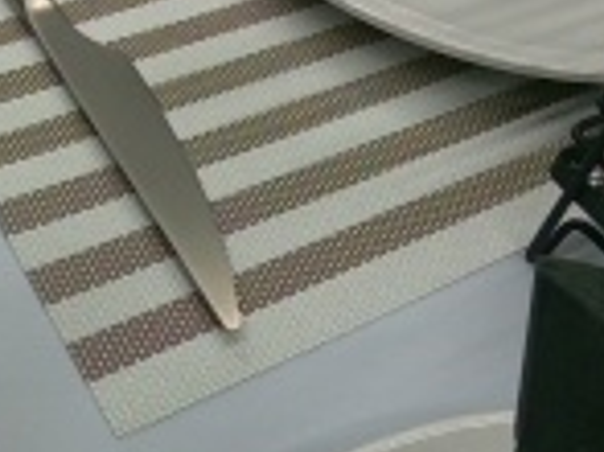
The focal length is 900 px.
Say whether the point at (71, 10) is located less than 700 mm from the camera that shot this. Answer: Yes
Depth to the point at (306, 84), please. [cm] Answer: It's 26.4 cm away.
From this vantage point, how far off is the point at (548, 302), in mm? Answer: Maybe 100 mm.
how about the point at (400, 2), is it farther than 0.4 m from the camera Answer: No
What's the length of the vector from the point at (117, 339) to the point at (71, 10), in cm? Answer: About 11.9 cm.
